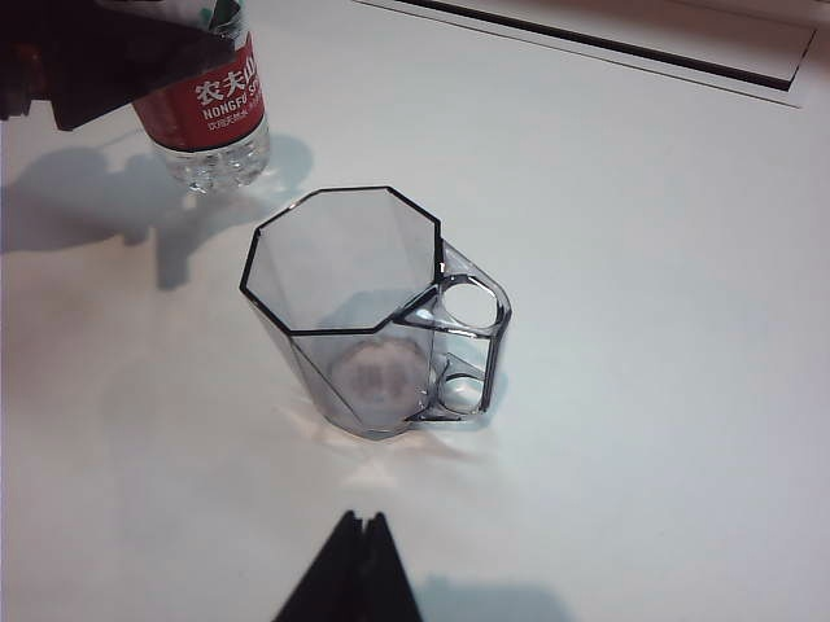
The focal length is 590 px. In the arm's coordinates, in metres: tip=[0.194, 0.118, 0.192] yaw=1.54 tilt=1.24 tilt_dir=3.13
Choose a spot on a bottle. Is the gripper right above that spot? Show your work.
Bottle: pixel (205, 122)
Where the gripper would land: below the picture
Offset right in the picture ≈ -0.113 m
Offset up in the picture ≈ 0.239 m
Picture right, in the arm's axes = (cos(yaw), sin(yaw)) = (cos(1.54), sin(1.54)) = (0.031, 1.000)
Picture up, in the arm's axes = (-sin(yaw), cos(yaw)) = (-1.000, 0.031)
Move = offset right * picture right + offset up * picture up = -0.113 * (0.031, 1.000) + 0.239 * (-1.000, 0.031) = (-0.243, -0.106) m
Goal = tip + move = (0.194, 0.118) + (-0.243, -0.106) = (-0.049, 0.012) m
Length of the move = sqrt((-0.243)^2 + (-0.106)^2) = 0.265 m
Lined up (within 0.02 m)? 0.265 >= 0.02, so no
